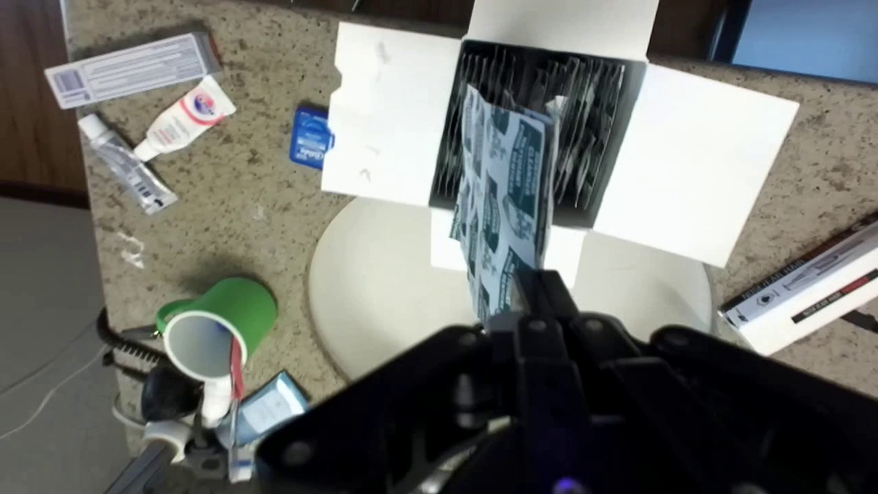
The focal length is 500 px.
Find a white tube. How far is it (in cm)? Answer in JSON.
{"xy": [184, 120], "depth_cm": 44.9}
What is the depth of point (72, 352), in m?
0.771
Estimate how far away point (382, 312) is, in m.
0.534
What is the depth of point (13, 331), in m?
0.805
